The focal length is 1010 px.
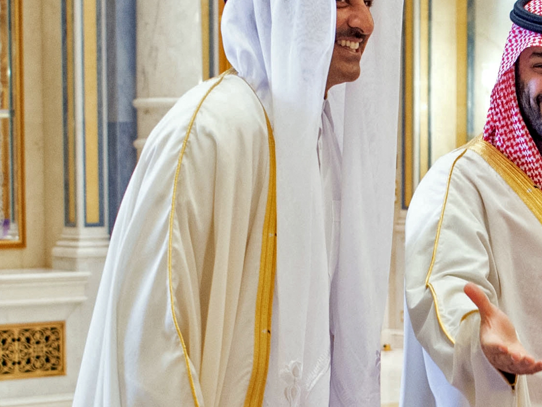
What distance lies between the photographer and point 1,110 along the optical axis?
6.08 meters

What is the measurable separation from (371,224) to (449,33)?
6.01 m

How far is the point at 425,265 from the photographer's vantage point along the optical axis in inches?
83.1

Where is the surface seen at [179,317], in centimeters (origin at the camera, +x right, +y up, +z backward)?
(-16, -19, -173)

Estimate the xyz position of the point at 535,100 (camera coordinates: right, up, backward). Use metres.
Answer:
(0.61, 0.24, -2.29)

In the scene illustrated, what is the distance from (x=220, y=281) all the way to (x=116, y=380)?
9.6 inches

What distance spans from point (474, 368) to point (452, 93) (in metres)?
6.19

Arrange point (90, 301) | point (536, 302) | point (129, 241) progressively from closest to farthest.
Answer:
1. point (129, 241)
2. point (536, 302)
3. point (90, 301)

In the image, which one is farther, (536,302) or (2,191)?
(2,191)

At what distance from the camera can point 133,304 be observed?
1752mm

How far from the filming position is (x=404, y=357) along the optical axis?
2292 millimetres

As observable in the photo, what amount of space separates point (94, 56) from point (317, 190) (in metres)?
4.21

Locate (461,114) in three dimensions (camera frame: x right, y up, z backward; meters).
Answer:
(1.50, 0.70, -7.87)

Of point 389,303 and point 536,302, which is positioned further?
point 389,303

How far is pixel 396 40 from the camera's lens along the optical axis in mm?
2262

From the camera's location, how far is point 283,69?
75.0 inches

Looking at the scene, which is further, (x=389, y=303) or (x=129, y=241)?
(x=389, y=303)

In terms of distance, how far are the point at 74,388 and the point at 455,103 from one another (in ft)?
12.5

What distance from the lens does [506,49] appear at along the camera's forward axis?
2437mm

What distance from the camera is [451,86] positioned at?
25.7 ft

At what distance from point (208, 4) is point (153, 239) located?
480cm

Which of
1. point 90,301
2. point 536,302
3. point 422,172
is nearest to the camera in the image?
point 536,302

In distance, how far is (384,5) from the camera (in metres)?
2.25
